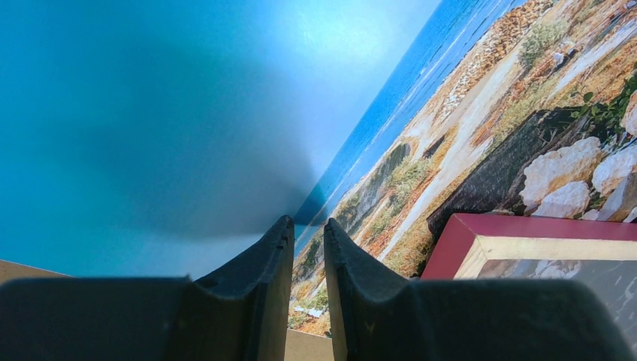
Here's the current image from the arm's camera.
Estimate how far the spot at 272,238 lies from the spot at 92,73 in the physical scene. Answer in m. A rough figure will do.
0.08

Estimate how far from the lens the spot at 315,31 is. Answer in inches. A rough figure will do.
4

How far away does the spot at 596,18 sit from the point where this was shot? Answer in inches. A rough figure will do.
5

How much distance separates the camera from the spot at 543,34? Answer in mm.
130

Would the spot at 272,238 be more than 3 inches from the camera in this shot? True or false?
true

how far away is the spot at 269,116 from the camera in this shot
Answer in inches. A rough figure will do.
5

